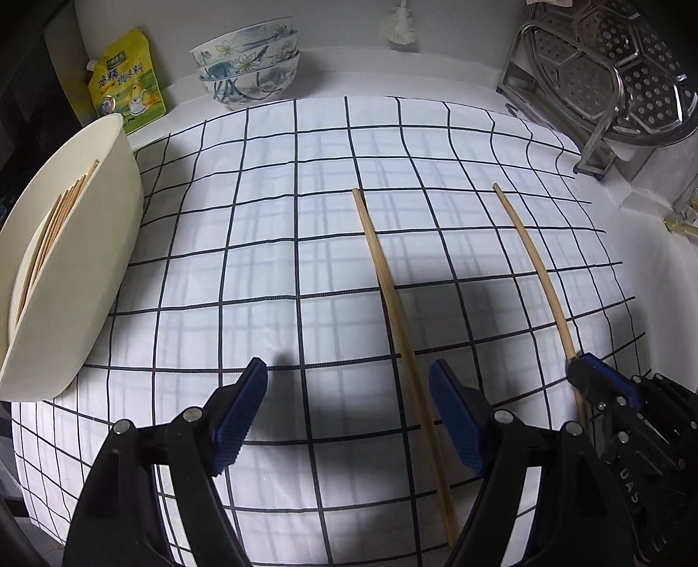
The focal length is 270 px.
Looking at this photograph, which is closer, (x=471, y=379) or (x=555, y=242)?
(x=471, y=379)

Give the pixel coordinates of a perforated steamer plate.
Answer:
(610, 75)

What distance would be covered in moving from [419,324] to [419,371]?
1.04 inches

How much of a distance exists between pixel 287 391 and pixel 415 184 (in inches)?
6.57

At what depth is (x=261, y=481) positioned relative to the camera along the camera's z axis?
0.348ft

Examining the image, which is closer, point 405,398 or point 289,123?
point 405,398

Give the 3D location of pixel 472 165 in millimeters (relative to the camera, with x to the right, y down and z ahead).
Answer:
(111, -114, 203)

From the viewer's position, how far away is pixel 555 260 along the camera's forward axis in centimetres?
16.4

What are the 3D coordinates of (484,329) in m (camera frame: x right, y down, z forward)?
(0.080, 0.021, 0.143)

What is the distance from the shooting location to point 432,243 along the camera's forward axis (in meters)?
0.17

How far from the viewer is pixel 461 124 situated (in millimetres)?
202

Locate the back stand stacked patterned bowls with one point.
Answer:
(249, 65)

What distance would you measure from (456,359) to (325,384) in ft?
0.24

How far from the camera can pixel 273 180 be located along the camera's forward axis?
186 millimetres

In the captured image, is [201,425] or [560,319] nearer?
[201,425]

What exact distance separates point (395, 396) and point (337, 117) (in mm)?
226

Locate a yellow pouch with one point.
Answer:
(128, 82)

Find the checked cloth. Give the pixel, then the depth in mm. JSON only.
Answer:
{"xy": [271, 271], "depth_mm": 155}

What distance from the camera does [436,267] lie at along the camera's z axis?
159mm

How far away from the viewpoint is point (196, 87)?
0.860 feet

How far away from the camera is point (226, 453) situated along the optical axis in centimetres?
6.6

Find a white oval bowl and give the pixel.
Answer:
(87, 261)

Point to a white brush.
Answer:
(400,29)
